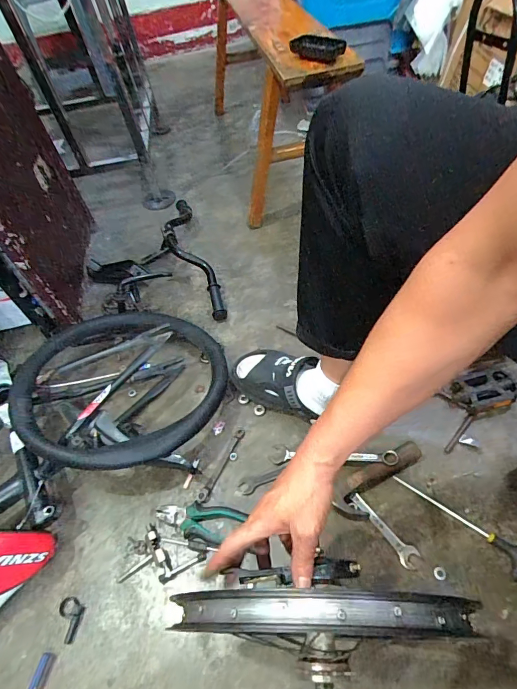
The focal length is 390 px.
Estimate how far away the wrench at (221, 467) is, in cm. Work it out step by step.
Edges: (244, 431), (200, 504)
Physical size across the view ≈ 15.1 cm
Apparent size = √((244 - 200)² + (504 - 431)²) = 85 px
Distance from the camera = focal length × physical size / apparent size = 390 × 15.1 / 85 = 69.3 cm
